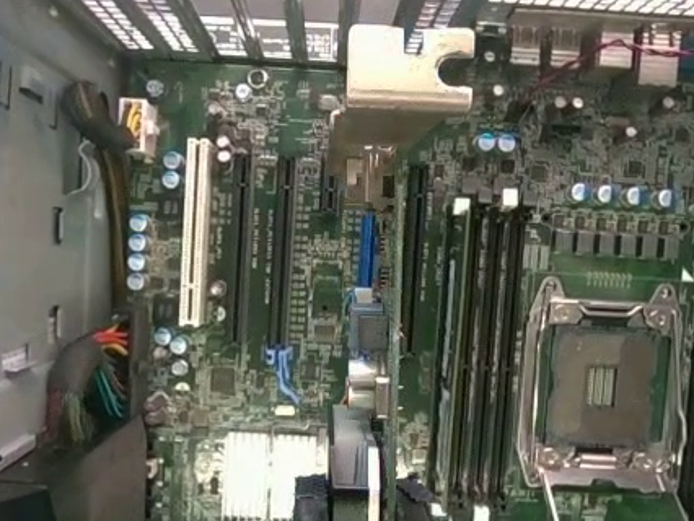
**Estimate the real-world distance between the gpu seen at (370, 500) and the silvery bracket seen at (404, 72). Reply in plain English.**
Straight-line distance, the gpu seen at (370, 500) to the silvery bracket seen at (404, 72): 3.3 in.

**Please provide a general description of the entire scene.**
The view shows the interior of an open computer case containing a green circuit board with slots, connectors and a square socket on the right. A card with a bent bracket is seen nearly edge-on in the middle, above the board. Bundled cables run along the left side, beside a grey panel of the case.

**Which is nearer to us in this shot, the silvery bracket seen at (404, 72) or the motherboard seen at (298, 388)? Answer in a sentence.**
Weighing the silvery bracket seen at (404, 72) against the motherboard seen at (298, 388) for camera distance, the nearer is the silvery bracket.

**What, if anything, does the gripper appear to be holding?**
A circuit card with a bracket

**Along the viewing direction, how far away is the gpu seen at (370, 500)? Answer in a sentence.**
From the look of it, the gpu seen at (370, 500) is 5.1 in from the camera.

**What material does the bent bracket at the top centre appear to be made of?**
Metal

